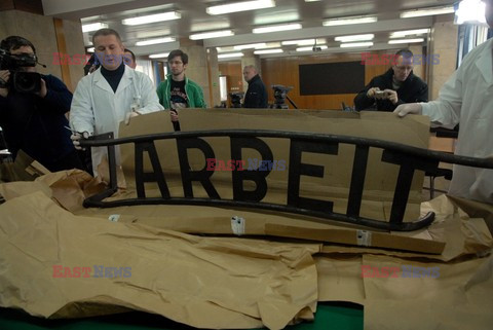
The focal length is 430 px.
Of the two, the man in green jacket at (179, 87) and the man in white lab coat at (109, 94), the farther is the man in green jacket.
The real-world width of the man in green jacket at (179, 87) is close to 0.42 metres.
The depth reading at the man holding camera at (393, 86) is 3.93 metres.
